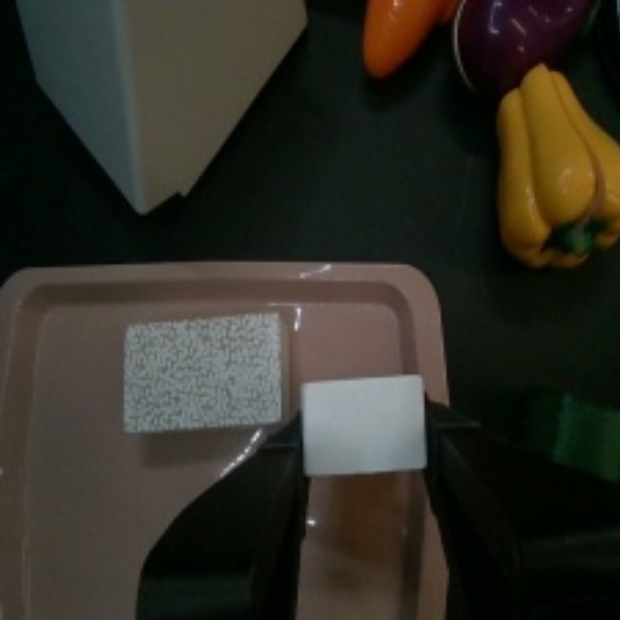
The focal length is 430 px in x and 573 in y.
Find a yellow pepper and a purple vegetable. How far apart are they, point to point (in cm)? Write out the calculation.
Yellow pepper: at (566, 188), depth ≈ 14.9 cm
Purple vegetable: at (497, 42), depth ≈ 16.7 cm
Difference in the image plane ≈ 5.1 cm
Depth difference = 16.7 − 14.9 = 1.8 cm
Straight-line distance = √(difference in the image plane² + depth difference²) = √(5.1² + 1.8²) = 5.4 cm
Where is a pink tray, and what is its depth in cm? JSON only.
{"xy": [84, 500], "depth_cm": 18.8}
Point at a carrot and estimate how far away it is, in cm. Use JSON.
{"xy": [395, 31], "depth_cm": 17.8}
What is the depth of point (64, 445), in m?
0.190
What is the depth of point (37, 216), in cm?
20.3
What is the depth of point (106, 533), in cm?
18.6
